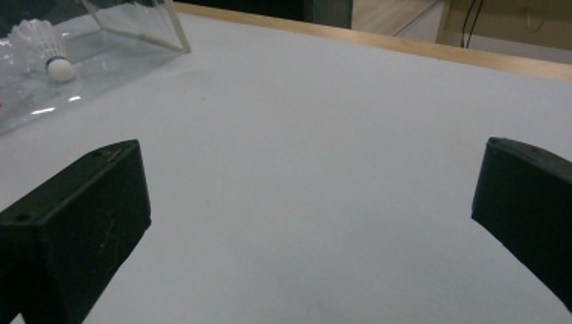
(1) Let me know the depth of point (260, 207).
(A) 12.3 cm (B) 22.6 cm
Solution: B
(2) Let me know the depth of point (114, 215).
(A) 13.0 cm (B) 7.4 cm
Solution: B
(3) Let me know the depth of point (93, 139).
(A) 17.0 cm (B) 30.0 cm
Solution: B
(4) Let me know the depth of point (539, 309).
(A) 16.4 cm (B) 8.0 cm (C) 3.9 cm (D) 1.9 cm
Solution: A
